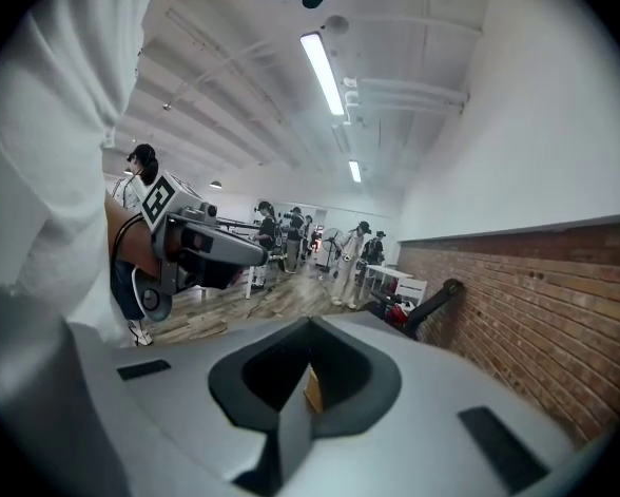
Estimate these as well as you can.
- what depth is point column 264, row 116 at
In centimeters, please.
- It's about 285.2 centimeters away.
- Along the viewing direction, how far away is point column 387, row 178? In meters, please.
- 4.226 meters.
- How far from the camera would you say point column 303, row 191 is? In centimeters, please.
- About 526.7 centimeters.
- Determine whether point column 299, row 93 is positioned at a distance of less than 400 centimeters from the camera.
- yes
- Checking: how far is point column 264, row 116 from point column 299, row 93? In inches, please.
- Looks like 49.4 inches.
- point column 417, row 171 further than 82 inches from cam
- yes
